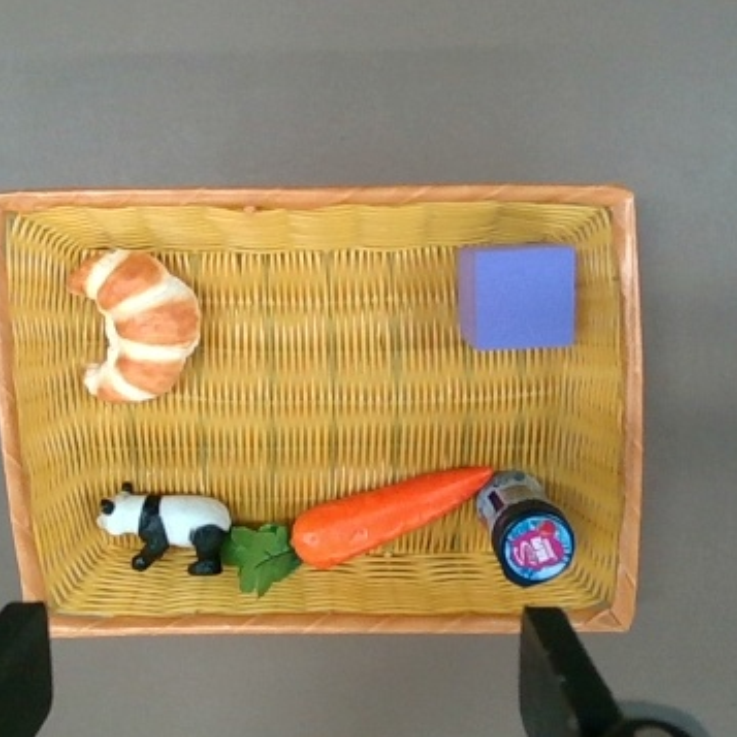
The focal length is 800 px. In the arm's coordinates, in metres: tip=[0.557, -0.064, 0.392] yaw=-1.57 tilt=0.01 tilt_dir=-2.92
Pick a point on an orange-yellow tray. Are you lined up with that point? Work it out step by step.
Orange-yellow tray: pixel (329, 366)
Going straight down, the gripper lands at: (319, 383)
Gap right in the image ≈ 0.007 m
Gap up in the image ≈ 0.012 m
Image right, in the arm's axes = (cos(yaw), sin(yaw)) = (cos(-1.57), sin(-1.57)) = (0.001, -1.000)
Image up, in the arm's axes = (-sin(yaw), cos(yaw)) = (1.000, 0.001)
Move = gap right × image right + gap up × image up = 0.007 × (0.001, -1.000) + 0.012 × (1.000, 0.001) = (0.012, -0.007) m
Goal = tip + move = (0.557, -0.064) + (0.012, -0.007) = (0.569, -0.071) m
Distance to move = √(0.012² + (-0.007)²) = 0.014 m
Lined up (within 0.02 m)? 0.014 < 0.02, so yes
